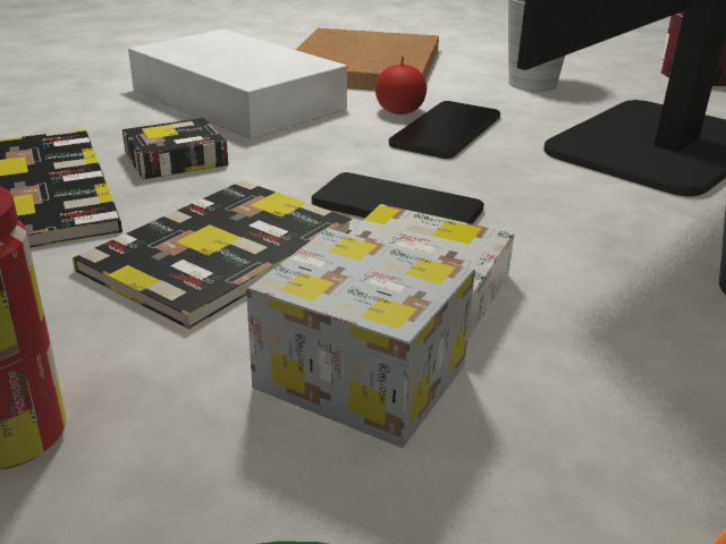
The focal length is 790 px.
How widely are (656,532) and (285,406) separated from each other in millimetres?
211

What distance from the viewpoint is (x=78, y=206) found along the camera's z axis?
0.67 meters

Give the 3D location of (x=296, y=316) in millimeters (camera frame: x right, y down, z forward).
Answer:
(-37, 25, 436)

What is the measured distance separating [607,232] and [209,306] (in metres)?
0.34

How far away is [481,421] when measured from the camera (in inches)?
18.22

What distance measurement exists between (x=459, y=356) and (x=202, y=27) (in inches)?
37.28

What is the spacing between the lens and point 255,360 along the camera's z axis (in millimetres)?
469

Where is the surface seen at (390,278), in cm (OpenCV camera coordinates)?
(1.6, 0.4, 45.9)

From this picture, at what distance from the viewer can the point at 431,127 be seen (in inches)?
33.97

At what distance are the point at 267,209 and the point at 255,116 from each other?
0.659ft

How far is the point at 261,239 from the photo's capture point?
0.62 metres

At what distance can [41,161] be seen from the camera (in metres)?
0.75

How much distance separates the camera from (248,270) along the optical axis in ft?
1.91

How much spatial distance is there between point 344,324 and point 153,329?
0.17 m

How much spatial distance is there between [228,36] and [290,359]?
26.38 inches

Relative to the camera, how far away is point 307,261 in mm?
474

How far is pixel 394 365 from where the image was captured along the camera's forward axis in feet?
1.36

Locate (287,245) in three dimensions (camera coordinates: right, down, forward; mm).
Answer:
(-59, -21, 617)
